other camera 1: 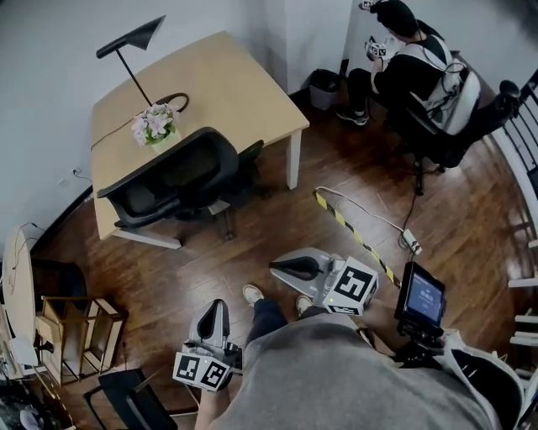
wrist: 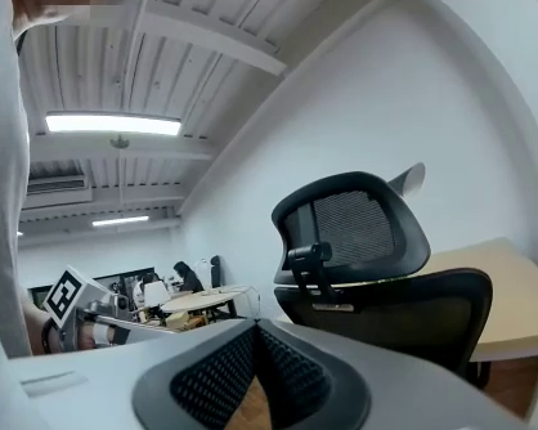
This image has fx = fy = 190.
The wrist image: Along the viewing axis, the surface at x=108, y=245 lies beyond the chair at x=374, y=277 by 3.6 meters.
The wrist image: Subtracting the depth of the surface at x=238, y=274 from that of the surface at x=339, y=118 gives -1.3 meters.
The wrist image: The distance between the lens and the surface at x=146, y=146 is 2.2 meters.
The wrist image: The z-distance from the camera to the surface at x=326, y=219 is 0.3 meters.
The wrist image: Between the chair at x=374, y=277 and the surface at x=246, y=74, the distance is 2.4 meters.
